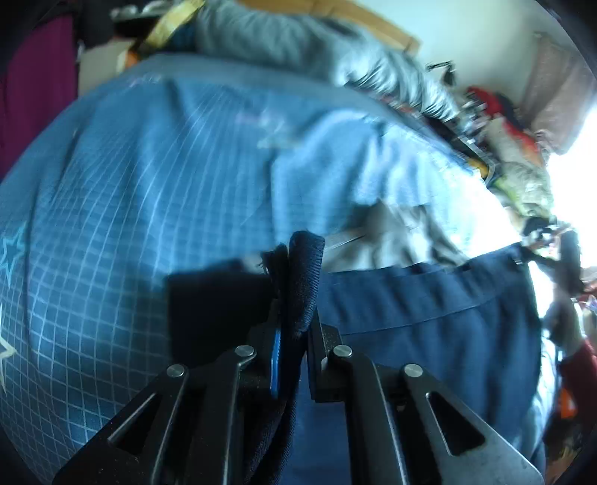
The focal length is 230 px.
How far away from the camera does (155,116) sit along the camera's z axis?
0.260m

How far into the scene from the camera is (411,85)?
813 mm

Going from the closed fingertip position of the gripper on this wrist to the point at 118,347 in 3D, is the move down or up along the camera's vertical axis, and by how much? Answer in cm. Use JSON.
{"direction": "down", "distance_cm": 2.9}

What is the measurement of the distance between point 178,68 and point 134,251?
0.657 m

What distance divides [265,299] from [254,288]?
0.036ft

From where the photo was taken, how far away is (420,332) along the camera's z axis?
0.531 ft

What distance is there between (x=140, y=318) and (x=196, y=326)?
0.136ft

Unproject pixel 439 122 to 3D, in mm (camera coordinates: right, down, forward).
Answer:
(795, -694, 937)

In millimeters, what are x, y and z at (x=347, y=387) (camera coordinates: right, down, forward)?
(18, 46, 65)

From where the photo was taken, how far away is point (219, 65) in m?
0.545

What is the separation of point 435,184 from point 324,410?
1.703 feet

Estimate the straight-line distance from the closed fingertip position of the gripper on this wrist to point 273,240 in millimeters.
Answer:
82

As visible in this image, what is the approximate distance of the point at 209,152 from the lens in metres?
0.243

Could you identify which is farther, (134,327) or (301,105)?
(301,105)

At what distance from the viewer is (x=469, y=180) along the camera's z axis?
0.659 m

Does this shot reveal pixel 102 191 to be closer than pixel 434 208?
Yes

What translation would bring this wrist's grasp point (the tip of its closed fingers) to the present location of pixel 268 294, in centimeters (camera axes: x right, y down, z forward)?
(-1.8, -0.4, 2.5)

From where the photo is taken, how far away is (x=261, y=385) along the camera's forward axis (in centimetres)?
6.7

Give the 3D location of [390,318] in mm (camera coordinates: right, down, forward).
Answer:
(76, 55, 166)

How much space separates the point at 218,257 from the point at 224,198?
2.63 inches

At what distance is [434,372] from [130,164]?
356 mm

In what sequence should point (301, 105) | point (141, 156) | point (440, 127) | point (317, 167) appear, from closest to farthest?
point (141, 156) → point (317, 167) → point (301, 105) → point (440, 127)

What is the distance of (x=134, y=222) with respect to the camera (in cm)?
15.9

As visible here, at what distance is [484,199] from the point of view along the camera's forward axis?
0.603 metres

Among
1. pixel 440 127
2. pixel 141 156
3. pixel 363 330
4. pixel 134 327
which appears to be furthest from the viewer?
pixel 440 127

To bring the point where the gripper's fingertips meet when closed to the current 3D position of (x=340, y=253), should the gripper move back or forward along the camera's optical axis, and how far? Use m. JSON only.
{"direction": "forward", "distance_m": 0.077}

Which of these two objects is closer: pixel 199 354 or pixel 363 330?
pixel 199 354
